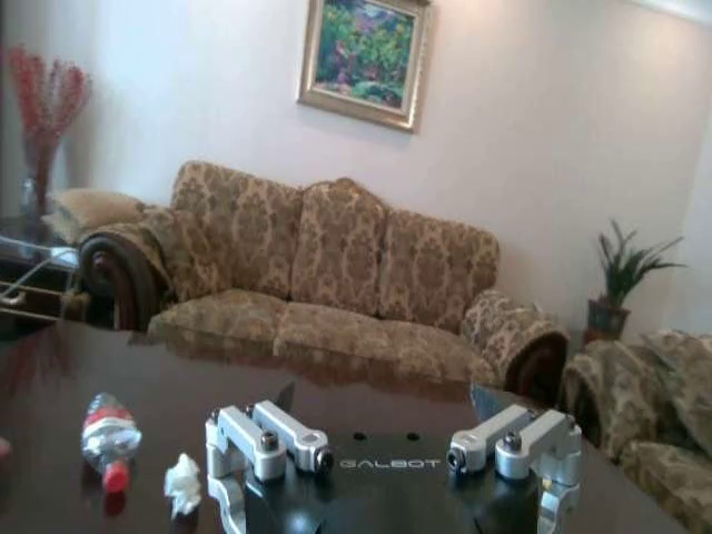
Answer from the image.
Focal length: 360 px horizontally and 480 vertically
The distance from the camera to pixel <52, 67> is 224 centimetres.
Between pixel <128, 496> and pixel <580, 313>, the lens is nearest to pixel <128, 496>.
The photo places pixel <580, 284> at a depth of 282 centimetres.
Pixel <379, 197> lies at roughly 262 centimetres from the camera.
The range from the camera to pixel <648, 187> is 281 centimetres.
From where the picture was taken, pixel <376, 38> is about 248 centimetres away.
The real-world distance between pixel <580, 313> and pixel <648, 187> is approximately 90 centimetres.
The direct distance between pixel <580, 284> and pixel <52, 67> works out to 383 centimetres.
